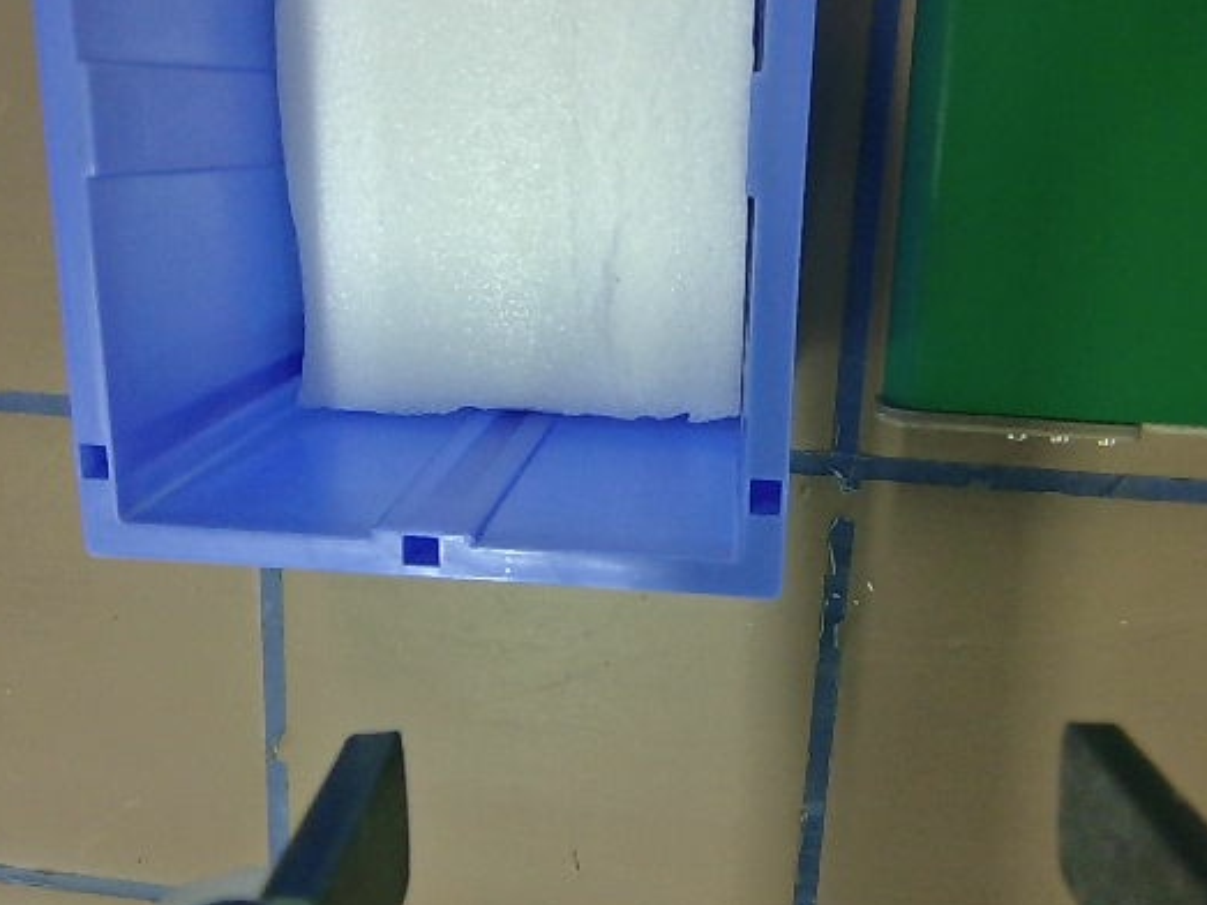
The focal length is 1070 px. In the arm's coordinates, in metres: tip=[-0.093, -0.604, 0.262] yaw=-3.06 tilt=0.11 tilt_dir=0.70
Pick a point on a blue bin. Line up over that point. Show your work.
Blue bin: pixel (201, 458)
Where the gripper would land: (735, 492)
Gap right in the picture ≈ -0.174 m
Gap up in the picture ≈ -0.002 m
Picture right, in the arm's axes = (cos(yaw), sin(yaw)) = (cos(-3.06), sin(-3.06)) = (-0.997, -0.082)
Picture up, in the arm's axes = (-sin(yaw), cos(yaw)) = (0.082, -0.997)
Move = gap right × picture right + gap up × picture up = -0.174 × (-0.997, -0.082) + (-0.002) × (0.082, -0.997) = (0.173, 0.016) m
Goal = tip + move = (-0.093, -0.604) + (0.173, 0.016) = (0.080, -0.588) m
Length of the move = √(0.173² + 0.016²) = 0.174 m
Already lined up (within 0.02 m)? 0.174 ≥ 0.02, so no
